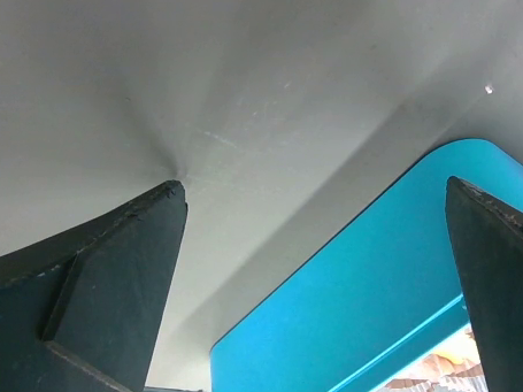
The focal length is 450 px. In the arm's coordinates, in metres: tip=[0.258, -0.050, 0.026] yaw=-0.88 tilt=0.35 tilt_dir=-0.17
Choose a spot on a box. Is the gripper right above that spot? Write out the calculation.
Box: at (395, 293)
Going straight down, the gripper lands at: (302, 162)
Error right in the picture ≈ 0.022 m
Error up in the picture ≈ -0.033 m
Picture right, in the arm's axes = (cos(yaw), sin(yaw)) = (cos(-0.88), sin(-0.88)) = (0.637, -0.771)
Picture up, in the arm's axes = (-sin(yaw), cos(yaw)) = (0.771, 0.637)
Move = error right · picture right + error up · picture up = 0.022 · (0.637, -0.771) + (-0.033) · (0.771, 0.637) = (-0.011, -0.038) m
Target = tip + move = (0.258, -0.050) + (-0.011, -0.038) = (0.247, -0.088) m
Distance to move = √((-0.011)² + (-0.038)²) = 0.040 m
Lined up (within 0.02 m)? 0.040 ≥ 0.02, so no
